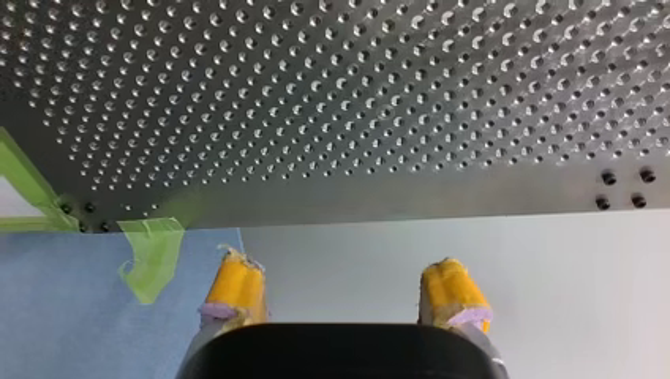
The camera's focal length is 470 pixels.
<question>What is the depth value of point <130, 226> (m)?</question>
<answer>The camera is 0.521 m from point <130, 226>.</answer>
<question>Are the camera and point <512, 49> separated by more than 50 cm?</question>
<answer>Nope.</answer>
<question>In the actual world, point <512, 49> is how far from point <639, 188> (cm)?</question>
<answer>About 18.2 cm apart.</answer>
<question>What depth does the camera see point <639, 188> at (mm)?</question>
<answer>About 407 mm.</answer>
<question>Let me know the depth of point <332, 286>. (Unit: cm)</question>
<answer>Maybe 89.7 cm.</answer>
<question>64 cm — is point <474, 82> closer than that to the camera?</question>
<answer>Yep.</answer>
